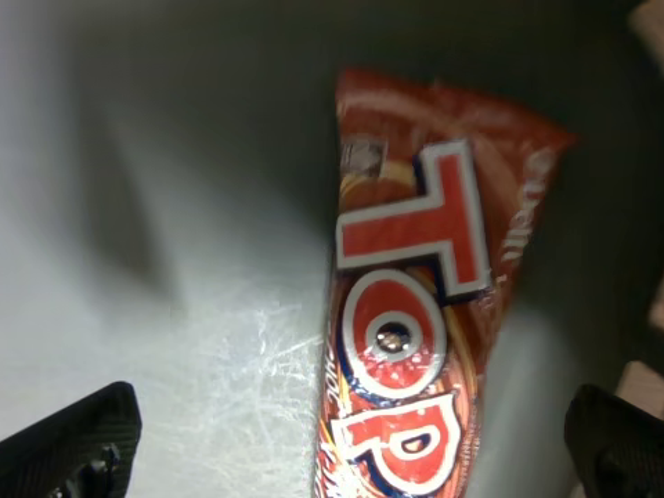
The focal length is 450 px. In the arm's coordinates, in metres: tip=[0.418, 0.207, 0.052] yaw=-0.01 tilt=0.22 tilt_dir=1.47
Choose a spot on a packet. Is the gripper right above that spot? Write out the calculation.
Packet: at (448, 154)
Going straight down, the gripper lands at: (343, 376)
Gap right in the image ≈ 0.022 m
Gap up in the image ≈ 0.052 m
Image right, in the arm's axes = (cos(yaw), sin(yaw)) = (cos(-0.01), sin(-0.01)) = (1.000, -0.010)
Image up, in the arm's axes = (-sin(yaw), cos(yaw)) = (0.010, 1.000)
Move = gap right · image right + gap up · image up = 0.022 · (1.000, -0.010) + 0.052 · (0.010, 1.000) = (0.023, 0.052) m
Target = tip + move = (0.418, 0.207) + (0.023, 0.052) = (0.441, 0.259) m
Length of the move = √(0.023² + 0.052²) = 0.057 m
Lined up (within 0.02 m)? 0.057 ≥ 0.02, so no
